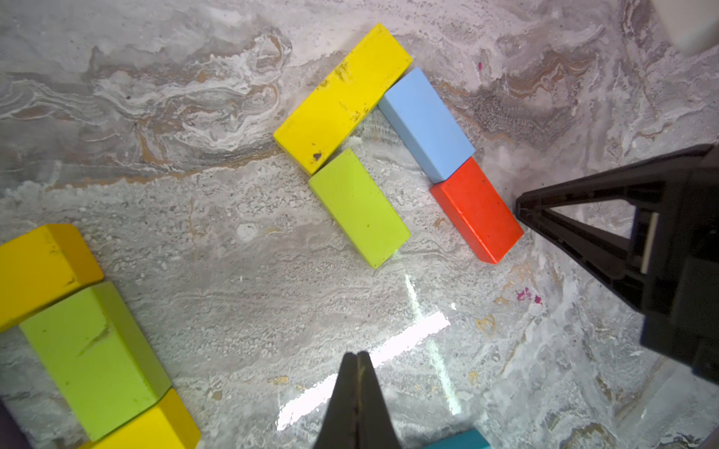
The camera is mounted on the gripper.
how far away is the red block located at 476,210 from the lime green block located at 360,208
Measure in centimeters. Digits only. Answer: 7
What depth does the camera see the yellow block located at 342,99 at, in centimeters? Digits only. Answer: 14
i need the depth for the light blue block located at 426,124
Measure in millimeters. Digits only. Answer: 151
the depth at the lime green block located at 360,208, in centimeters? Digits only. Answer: 14
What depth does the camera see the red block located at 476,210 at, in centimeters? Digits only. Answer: 16
